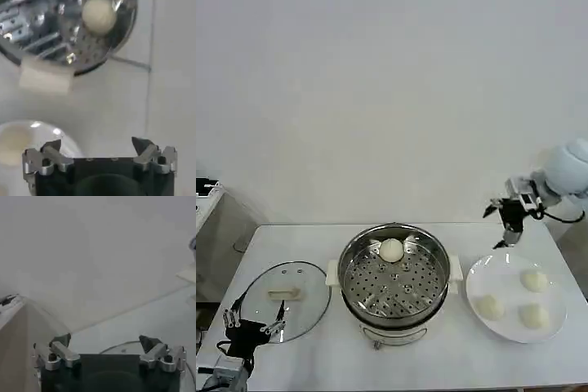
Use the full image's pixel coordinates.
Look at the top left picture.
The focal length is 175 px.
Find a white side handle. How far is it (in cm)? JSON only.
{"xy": [46, 80], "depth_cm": 28.0}
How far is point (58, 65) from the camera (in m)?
0.284
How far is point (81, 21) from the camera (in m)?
0.369
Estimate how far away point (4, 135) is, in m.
0.404
